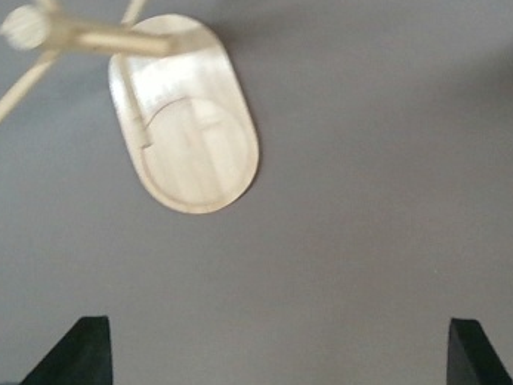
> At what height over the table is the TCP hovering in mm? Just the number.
473
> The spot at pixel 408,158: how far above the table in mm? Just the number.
0
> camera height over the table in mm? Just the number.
629
